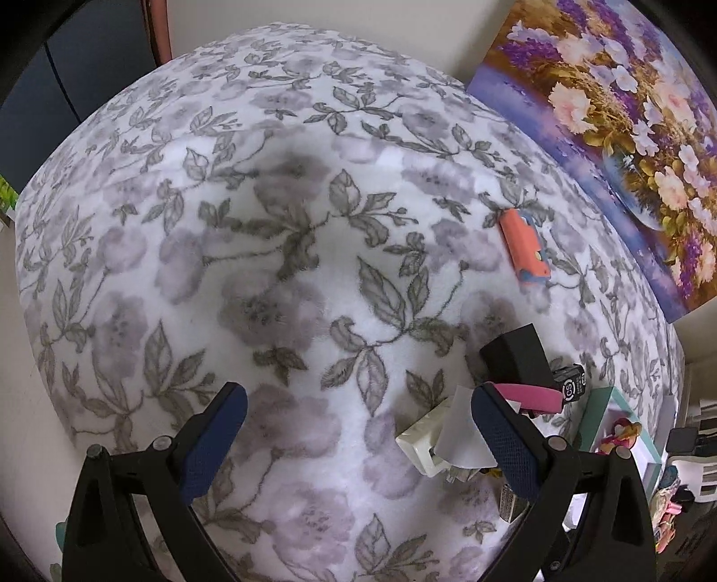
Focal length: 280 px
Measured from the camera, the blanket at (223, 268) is 0.182 m away.
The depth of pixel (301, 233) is 0.199 m.
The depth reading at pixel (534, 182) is 0.268 m.
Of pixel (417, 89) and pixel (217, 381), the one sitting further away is pixel (417, 89).
